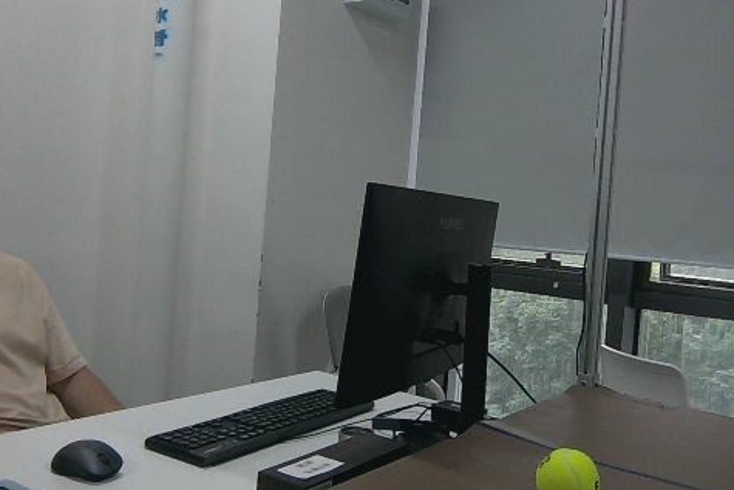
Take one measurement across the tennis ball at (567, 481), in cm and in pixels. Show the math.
Real size ≈ 6.6 cm
Edges: (536, 481), (598, 481)
Size in pixels = 598 - 536 = 62 px
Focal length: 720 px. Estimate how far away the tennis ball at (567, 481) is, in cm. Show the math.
Distance from the camera = focal length * real size / size in pixels = 720 * 6.6 / 62 = 76.6 cm
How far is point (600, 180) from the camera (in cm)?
136.9
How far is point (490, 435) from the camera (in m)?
1.021
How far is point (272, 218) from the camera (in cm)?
223.2
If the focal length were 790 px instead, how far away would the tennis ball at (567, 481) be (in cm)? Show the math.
Distance from the camera = focal length * real size / size in pixels = 790 * 6.6 / 62 = 84.1 cm
